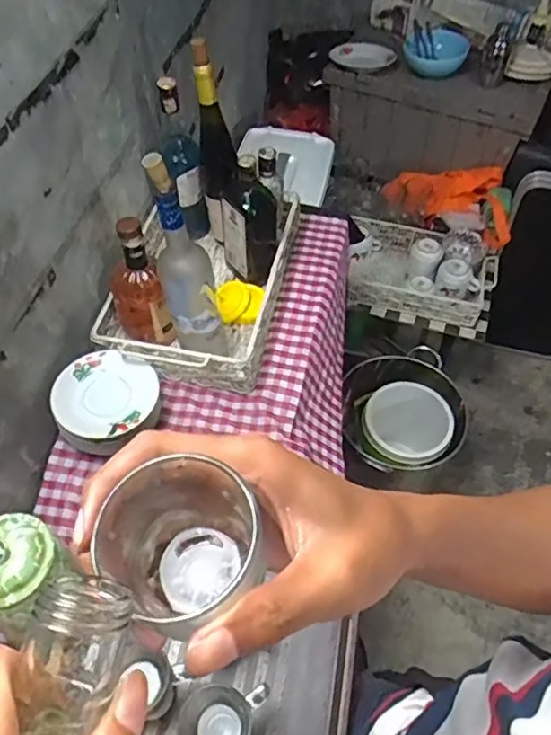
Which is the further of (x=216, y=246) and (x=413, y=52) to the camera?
(x=413, y=52)

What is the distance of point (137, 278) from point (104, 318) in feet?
0.345

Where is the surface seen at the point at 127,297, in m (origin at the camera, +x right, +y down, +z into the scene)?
(-0.228, -0.107, 0.887)

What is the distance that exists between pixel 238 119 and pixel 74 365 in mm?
1123

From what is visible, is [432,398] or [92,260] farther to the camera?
[432,398]

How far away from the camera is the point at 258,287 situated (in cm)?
100.6

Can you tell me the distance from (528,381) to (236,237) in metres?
1.357

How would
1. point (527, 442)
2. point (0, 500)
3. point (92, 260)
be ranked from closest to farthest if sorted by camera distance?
point (0, 500), point (92, 260), point (527, 442)

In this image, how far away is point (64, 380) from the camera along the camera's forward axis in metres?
0.848

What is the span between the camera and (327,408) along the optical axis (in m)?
0.983

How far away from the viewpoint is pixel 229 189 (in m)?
0.940

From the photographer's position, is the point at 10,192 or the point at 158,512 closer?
the point at 158,512

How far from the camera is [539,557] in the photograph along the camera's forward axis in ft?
1.101

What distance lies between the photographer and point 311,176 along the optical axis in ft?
5.056

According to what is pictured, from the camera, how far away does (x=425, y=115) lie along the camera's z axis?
1.627m

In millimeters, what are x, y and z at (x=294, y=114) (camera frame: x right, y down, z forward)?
(61, -801, 1821)

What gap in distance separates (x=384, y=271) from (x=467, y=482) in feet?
2.221

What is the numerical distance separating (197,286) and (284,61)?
1264 mm

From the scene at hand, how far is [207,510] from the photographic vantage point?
0.236m

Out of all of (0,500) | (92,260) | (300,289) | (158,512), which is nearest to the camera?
(158,512)

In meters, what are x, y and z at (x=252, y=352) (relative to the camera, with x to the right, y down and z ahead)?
(-0.035, -0.023, 0.883)

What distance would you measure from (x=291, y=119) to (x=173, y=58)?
0.844 meters

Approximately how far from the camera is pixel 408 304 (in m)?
1.485
